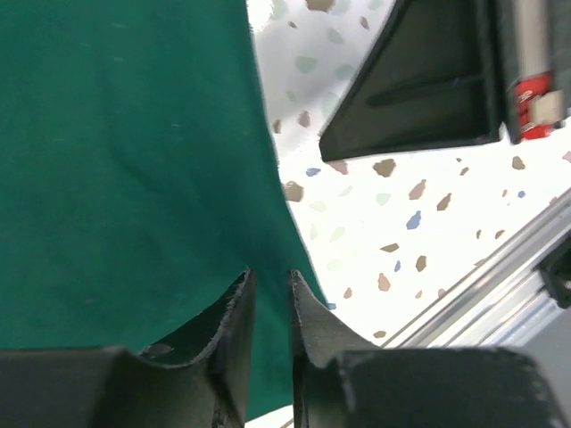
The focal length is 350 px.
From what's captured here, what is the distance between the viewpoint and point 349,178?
269 mm

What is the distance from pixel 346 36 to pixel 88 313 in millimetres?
236

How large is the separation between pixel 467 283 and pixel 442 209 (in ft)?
0.29

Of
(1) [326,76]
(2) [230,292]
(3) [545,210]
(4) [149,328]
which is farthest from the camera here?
(3) [545,210]

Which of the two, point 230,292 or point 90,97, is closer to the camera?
point 230,292

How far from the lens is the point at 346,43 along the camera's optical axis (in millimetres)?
241

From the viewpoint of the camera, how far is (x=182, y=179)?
7.56 inches

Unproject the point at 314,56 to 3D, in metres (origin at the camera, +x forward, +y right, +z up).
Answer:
(0.237, 0.016, 0.110)

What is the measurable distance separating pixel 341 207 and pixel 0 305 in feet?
0.71

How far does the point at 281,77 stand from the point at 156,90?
88mm

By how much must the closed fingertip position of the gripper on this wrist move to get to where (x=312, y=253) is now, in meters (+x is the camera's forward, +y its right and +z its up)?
(0.128, 0.025, -0.005)

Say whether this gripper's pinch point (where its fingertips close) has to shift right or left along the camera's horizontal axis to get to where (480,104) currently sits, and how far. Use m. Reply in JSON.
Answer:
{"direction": "right", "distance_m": 0.081}

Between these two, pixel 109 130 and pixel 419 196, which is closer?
pixel 109 130

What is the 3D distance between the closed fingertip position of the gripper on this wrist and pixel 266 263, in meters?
0.06

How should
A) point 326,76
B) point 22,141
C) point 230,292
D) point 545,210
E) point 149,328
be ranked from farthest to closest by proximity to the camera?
point 545,210
point 326,76
point 149,328
point 22,141
point 230,292

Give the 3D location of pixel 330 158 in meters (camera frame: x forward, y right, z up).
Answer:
(0.178, 0.020, 0.030)

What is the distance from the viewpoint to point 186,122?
18.8 cm

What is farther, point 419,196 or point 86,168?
point 419,196

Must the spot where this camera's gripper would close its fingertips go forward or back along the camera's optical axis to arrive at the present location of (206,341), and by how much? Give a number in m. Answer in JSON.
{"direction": "back", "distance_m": 0.071}

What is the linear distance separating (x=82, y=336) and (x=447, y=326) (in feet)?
1.03

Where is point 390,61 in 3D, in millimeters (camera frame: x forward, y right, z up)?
(144, 41, 65)

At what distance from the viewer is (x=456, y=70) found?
5.24 inches

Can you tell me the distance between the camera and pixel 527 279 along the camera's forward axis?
0.36 meters

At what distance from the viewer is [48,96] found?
166mm

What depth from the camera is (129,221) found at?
18.5 cm

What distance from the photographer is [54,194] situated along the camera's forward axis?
0.564ft

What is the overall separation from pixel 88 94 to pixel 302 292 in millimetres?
147
